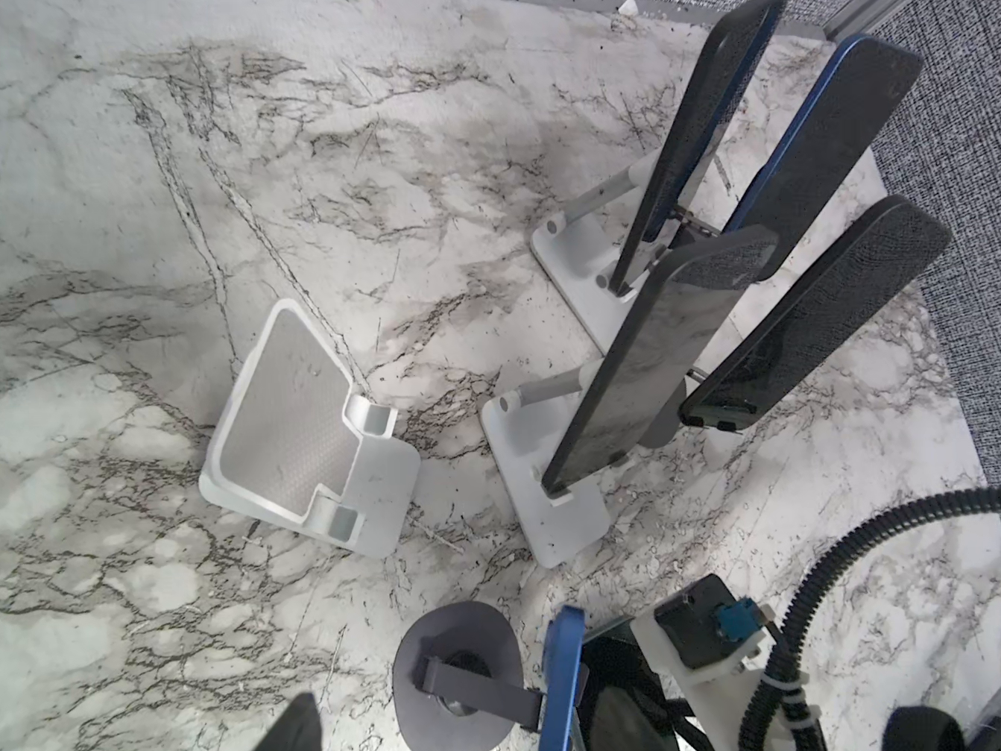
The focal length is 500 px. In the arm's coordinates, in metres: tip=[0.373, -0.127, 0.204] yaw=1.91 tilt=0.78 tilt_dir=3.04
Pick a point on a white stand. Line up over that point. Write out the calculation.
White stand: at (308, 465)
Where the gripper would land: (308, 616)
Gap right in the picture ≈ -0.015 m
Gap up in the picture ≈ 0.064 m
Picture right, in the arm's axes = (cos(yaw), sin(yaw)) = (cos(1.91), sin(1.91)) = (-0.333, 0.943)
Picture up, in the arm's axes = (-sin(yaw), cos(yaw)) = (-0.943, -0.333)
Move = gap right · picture right + gap up · picture up = -0.015 · (-0.333, 0.943) + 0.064 · (-0.943, -0.333) = (-0.055, -0.035) m
Goal = tip + move = (0.373, -0.127) + (-0.055, -0.035) = (0.318, -0.162) m
Distance to move = √((-0.055)² + (-0.035)²) = 0.065 m
Lined up before the move (within 0.02 m)? 0.065 ≥ 0.02, so no
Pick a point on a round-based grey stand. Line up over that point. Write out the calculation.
Round-based grey stand: at (461, 633)
Where the gripper would land: (308, 616)
Gap right in the picture ≈ 0.091 m
Gap up in the picture ≈ -0.013 m
Picture right, in the arm's axes = (cos(yaw), sin(yaw)) = (cos(1.91), sin(1.91)) = (-0.333, 0.943)
Picture up, in the arm's axes = (-sin(yaw), cos(yaw)) = (-0.943, -0.333)
Move = gap right · picture right + gap up · picture up = 0.091 · (-0.333, 0.943) + (-0.013) · (-0.943, -0.333) = (-0.018, 0.090) m
Goal = tip + move = (0.373, -0.127) + (-0.018, 0.090) = (0.355, -0.037) m
Distance to move = √((-0.018)² + 0.090²) = 0.092 m
Lined up before the move (within 0.02 m)? 0.092 ≥ 0.02, so no
